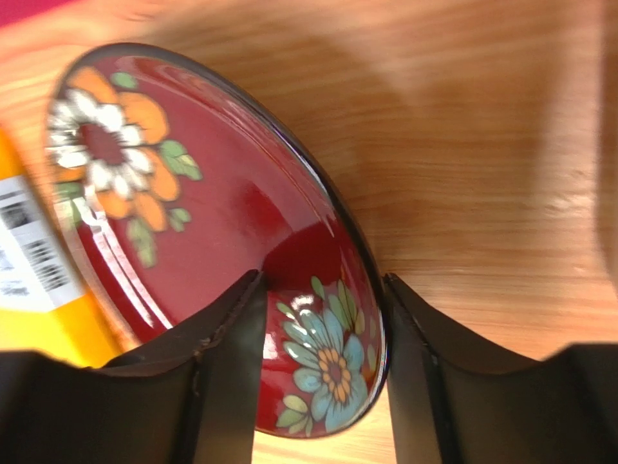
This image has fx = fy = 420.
1. Does pixel 334,368 fall at a range of less than 9 inches from the camera? (yes/no)
yes
2. What's the z-distance of pixel 6,154 from the camera?
around 7.9 inches
3. Report the depth value at pixel 606,291.
around 4.9 inches
